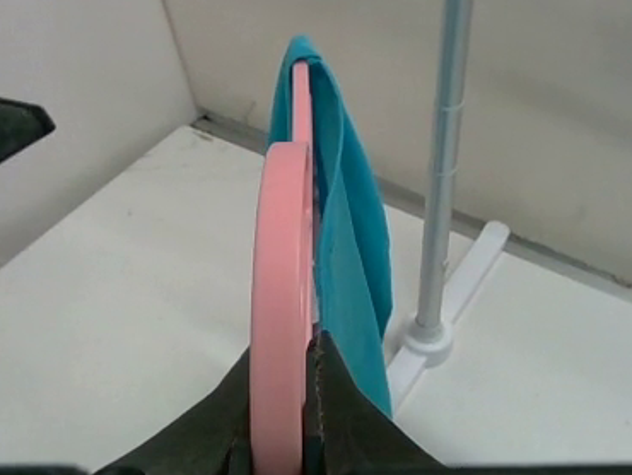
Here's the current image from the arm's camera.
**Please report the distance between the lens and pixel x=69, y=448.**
about 68.4 centimeters

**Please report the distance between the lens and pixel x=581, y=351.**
about 70.3 centimeters

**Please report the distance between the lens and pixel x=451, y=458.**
about 63.6 centimeters

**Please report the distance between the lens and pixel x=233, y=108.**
about 103.4 centimeters

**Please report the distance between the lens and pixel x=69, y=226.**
about 91.9 centimeters

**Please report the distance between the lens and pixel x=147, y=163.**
about 99.9 centimeters

